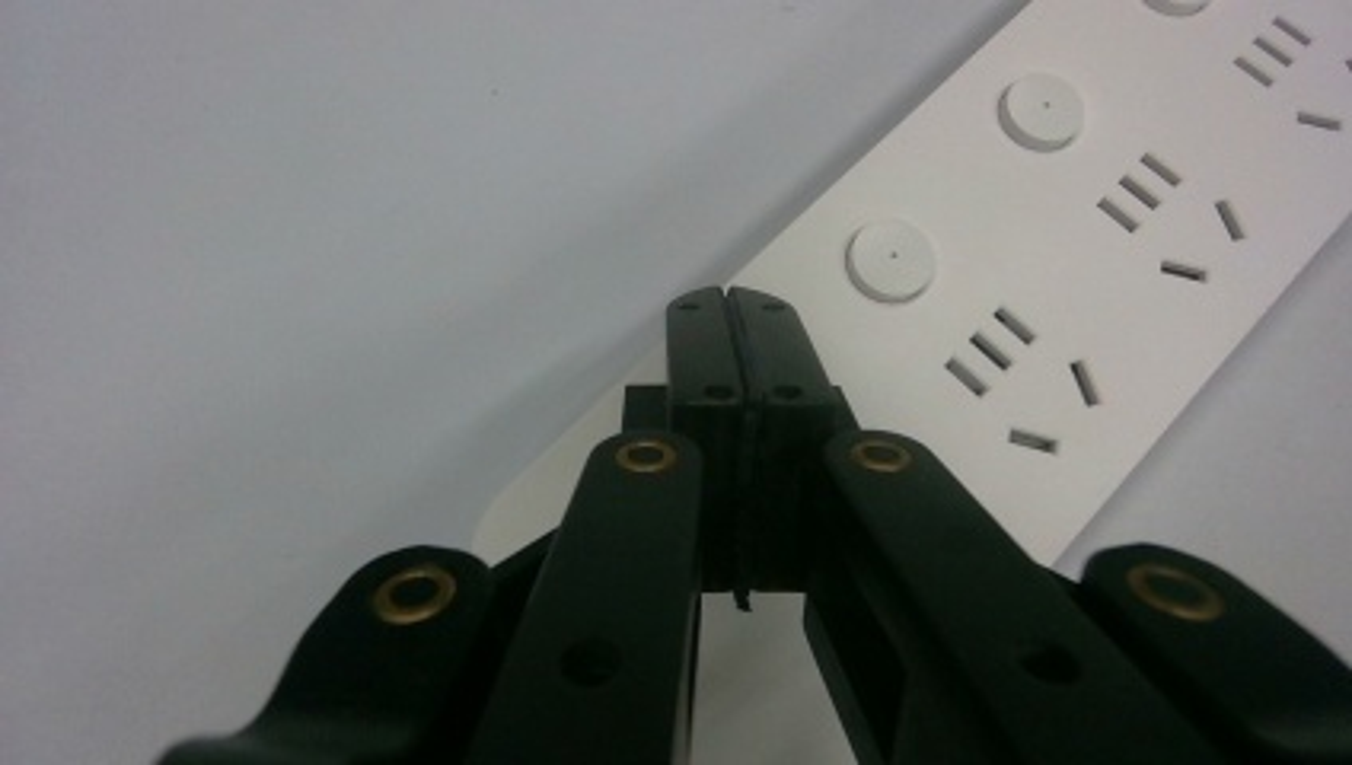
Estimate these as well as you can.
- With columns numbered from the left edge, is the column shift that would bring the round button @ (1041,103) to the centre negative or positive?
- Negative
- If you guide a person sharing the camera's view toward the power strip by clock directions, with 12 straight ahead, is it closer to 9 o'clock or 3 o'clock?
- 3 o'clock
